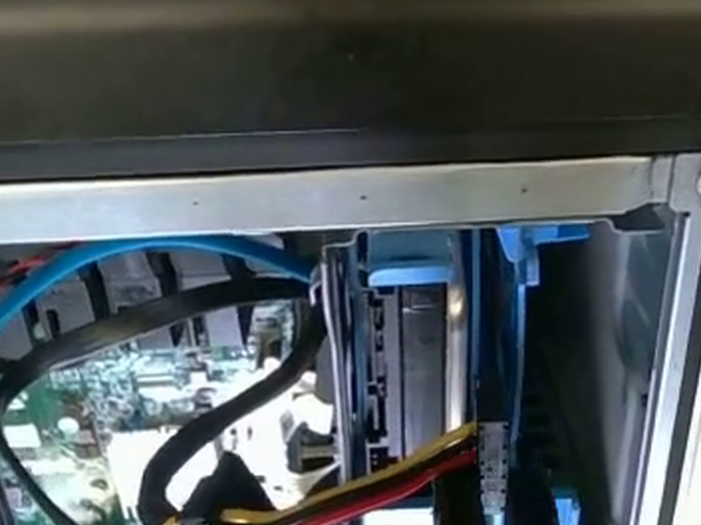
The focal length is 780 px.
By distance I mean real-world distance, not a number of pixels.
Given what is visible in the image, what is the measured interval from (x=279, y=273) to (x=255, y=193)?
80mm

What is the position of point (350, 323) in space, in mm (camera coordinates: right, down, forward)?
(0, 13, 171)

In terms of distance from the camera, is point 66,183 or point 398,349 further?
point 398,349

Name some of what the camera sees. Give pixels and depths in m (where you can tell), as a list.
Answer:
- disk (412, 370): 0.175 m
- blue cable (10, 305)

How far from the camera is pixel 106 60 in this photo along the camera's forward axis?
0.400 ft

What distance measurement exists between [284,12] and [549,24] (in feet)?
0.135

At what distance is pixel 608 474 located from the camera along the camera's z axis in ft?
0.661

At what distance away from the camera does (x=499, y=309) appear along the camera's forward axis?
0.646ft

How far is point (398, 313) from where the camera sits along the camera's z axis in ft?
0.545

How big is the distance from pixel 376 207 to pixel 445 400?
0.063 m

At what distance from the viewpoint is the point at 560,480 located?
0.648ft

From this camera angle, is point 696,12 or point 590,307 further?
point 590,307

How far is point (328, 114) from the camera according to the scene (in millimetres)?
125

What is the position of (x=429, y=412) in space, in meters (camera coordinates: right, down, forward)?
(0.019, 0.034, 0.181)

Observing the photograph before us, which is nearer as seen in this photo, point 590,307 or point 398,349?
point 398,349

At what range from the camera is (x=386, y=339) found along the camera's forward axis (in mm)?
170

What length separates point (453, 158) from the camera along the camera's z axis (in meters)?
0.130

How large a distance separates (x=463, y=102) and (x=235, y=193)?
0.041m
